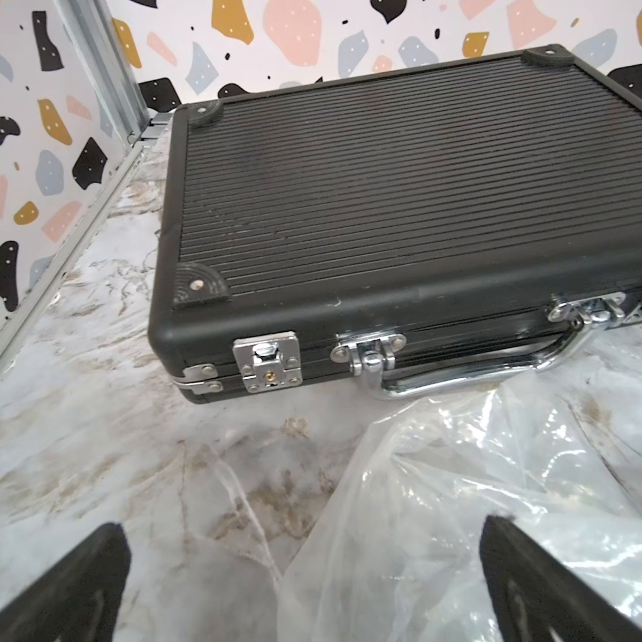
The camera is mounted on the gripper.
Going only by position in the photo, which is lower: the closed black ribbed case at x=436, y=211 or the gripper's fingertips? the gripper's fingertips
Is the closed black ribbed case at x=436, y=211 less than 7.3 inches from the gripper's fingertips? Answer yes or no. yes
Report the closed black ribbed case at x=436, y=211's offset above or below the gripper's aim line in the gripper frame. up by 2.3 inches
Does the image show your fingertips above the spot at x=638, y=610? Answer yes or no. yes
